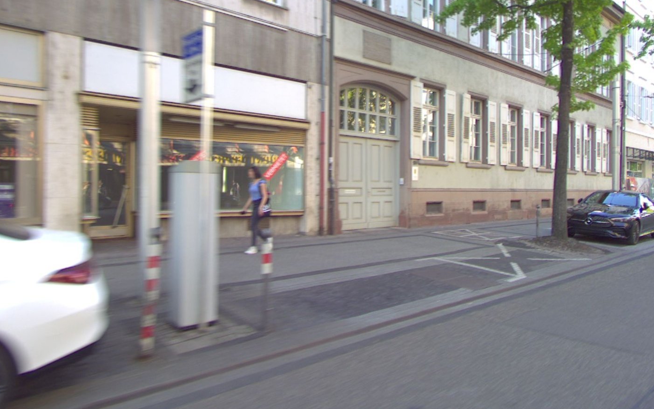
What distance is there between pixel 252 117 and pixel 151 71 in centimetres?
478

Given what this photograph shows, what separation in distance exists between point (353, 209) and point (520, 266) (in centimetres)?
521

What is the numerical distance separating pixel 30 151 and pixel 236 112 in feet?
13.5

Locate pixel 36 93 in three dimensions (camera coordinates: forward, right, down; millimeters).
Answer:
(7507, -4944, -1806)

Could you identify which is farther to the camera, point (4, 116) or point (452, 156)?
point (452, 156)

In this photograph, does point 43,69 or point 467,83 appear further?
point 467,83

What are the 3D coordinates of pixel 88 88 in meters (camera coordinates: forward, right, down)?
(8.07, -4.33, -2.03)

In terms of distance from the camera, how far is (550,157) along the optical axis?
21750mm

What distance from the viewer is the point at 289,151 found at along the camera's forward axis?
1208 centimetres

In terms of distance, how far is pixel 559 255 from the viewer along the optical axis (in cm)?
1046

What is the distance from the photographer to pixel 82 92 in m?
7.93

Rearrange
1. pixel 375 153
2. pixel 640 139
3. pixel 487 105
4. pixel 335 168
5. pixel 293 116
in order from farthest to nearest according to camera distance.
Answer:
1. pixel 640 139
2. pixel 487 105
3. pixel 375 153
4. pixel 335 168
5. pixel 293 116

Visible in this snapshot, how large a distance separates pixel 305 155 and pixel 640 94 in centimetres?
2811

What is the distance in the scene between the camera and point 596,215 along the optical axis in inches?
520

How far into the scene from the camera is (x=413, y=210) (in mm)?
14598

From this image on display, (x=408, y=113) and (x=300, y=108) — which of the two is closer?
(x=300, y=108)

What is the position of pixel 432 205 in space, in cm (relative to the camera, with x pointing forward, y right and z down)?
(1548, 345, 3)

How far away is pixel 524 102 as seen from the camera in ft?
64.4

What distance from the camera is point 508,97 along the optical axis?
61.2 ft

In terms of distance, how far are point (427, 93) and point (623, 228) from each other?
22.0 ft

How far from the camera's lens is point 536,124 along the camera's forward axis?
66.6 ft

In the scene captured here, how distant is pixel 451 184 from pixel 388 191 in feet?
9.65

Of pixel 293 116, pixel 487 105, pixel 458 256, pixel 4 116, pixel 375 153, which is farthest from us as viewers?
pixel 487 105
